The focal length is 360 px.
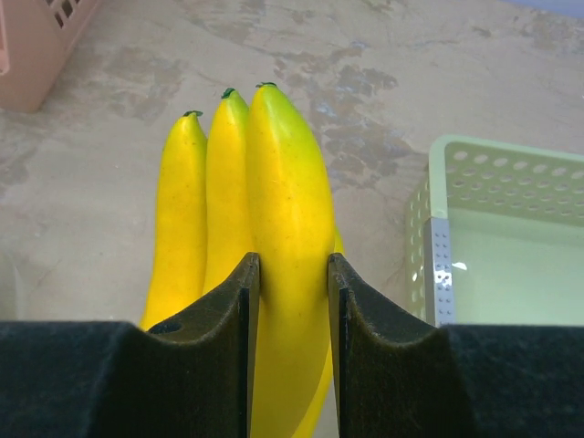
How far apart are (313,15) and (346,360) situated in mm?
410

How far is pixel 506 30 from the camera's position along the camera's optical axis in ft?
1.40

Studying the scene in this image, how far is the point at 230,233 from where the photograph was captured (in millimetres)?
163

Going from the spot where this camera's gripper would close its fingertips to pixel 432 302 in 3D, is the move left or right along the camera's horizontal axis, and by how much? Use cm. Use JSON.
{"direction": "right", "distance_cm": 7.5}

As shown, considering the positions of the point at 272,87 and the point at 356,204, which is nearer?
the point at 272,87

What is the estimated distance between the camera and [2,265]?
9.90 inches

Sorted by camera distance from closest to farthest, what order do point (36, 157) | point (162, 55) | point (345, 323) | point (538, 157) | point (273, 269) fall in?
point (345, 323), point (273, 269), point (538, 157), point (36, 157), point (162, 55)

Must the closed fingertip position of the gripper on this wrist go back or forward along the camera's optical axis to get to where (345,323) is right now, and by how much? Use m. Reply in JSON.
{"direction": "back", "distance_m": 0.063}

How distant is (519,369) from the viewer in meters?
0.03

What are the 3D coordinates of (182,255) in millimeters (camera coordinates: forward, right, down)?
(176, -57, 16)

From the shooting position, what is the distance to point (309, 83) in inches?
13.96

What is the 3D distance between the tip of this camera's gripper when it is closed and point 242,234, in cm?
2.9

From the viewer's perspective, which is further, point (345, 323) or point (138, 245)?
point (138, 245)

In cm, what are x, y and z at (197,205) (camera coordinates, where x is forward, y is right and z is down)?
(17.6, -4.9, -0.9)

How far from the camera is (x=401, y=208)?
0.31 meters

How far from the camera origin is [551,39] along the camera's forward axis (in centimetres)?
42.9

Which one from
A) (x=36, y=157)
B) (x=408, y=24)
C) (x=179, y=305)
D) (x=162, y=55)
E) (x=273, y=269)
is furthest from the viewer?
(x=408, y=24)

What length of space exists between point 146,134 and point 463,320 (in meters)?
0.30

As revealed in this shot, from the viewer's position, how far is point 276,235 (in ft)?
0.45

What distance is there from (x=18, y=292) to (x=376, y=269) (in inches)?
10.19

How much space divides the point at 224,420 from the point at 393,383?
0.04 m

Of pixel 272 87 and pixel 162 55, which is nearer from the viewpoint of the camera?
pixel 272 87

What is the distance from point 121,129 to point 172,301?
201 millimetres

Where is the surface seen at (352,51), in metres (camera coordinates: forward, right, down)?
(0.380, 0.058, -0.184)

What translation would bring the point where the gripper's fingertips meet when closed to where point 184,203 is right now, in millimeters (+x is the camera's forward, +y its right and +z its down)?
(25, -54, -25)

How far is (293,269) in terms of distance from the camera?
13.5cm
